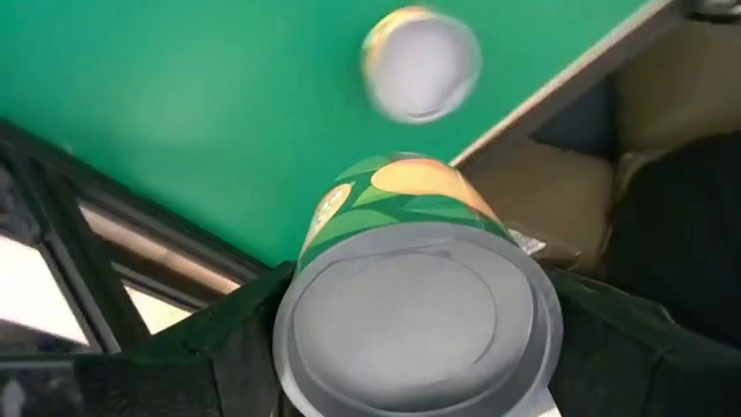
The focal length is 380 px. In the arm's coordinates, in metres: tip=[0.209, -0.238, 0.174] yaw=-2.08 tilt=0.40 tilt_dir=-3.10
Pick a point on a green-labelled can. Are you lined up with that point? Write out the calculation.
Green-labelled can: at (418, 313)
Spot straight below the gripper: (408, 277)
Gap right in the picture ≈ -0.005 m (measured in the arm's xy plane; from this camera angle, the point appears right of the landing spot)
Gap up in the picture ≈ 0.012 m (measured in the arm's xy plane; from this camera angle, the point appears below the landing spot)
Picture right, in the arm's axes = (cos(yaw), sin(yaw)) = (cos(-2.08), sin(-2.08)) = (-0.487, -0.873)
Picture up, in the arm's axes = (-sin(yaw), cos(yaw)) = (0.873, -0.487)
Move = gap right · picture right + gap up · picture up = -0.005 · (-0.487, -0.873) + 0.012 · (0.873, -0.487) = (0.013, -0.001) m
Goal = tip + move = (0.209, -0.238) + (0.013, -0.001) = (0.222, -0.239) m
Length of the move = √(0.013² + (-0.001)²) = 0.013 m
Lined up (within 0.02 m)? 0.013 < 0.02, so yes
